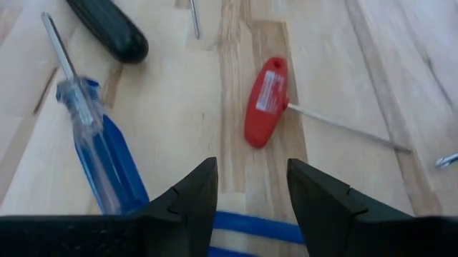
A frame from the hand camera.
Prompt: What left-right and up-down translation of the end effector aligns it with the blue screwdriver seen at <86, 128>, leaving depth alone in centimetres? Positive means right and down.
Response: -9.1, -1.1

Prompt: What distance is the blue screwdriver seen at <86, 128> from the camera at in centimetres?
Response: 12.7

